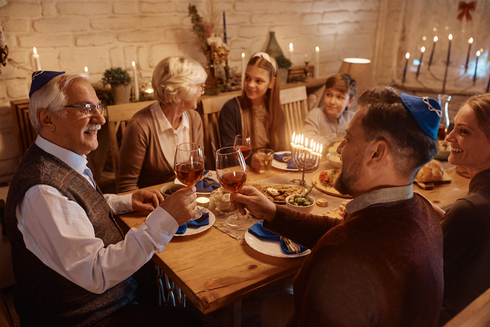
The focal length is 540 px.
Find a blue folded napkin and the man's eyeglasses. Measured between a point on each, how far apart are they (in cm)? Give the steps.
Blue folded napkin: at (271, 236), depth ≈ 178.1 cm
Man's eyeglasses: at (90, 109), depth ≈ 171.3 cm
Gap across the image ≈ 71.0 cm
Depth gap = 178.1 - 171.3 = 6.8 cm
Distance = sqrt(gap across the image^2 + depth gap^2) = sqrt(71.0^2 + 6.8^2) = 71.3 cm
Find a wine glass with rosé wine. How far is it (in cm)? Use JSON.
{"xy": [232, 178], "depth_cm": 170.8}
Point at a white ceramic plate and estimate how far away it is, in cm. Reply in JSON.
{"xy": [269, 246], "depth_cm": 174.7}
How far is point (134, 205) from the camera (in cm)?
197.2
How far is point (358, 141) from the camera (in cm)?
142.7
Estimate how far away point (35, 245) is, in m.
1.568
